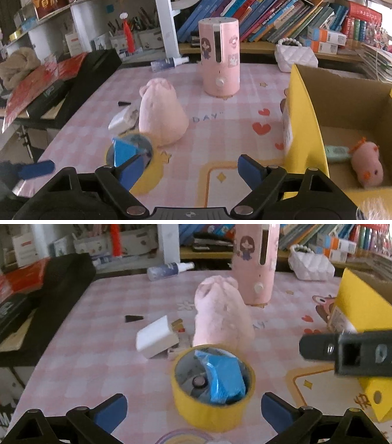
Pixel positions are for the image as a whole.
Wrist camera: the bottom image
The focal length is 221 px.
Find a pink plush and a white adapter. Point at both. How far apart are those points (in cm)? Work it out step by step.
Pink plush: at (221, 316), depth ≈ 25.2 cm
White adapter: at (158, 340), depth ≈ 27.9 cm
Gap across the image ≈ 8.2 cm
Depth gap = 27.9 − 25.2 = 2.7 cm
Total distance = √(gap across the image² + depth gap²) = √(8.2² + 2.7²) = 8.6 cm
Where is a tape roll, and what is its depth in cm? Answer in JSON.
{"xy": [212, 389], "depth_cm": 19.3}
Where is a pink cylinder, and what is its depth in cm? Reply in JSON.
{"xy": [256, 261], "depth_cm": 35.5}
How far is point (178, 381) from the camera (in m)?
0.214
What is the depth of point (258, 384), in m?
0.262
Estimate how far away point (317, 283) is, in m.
0.521
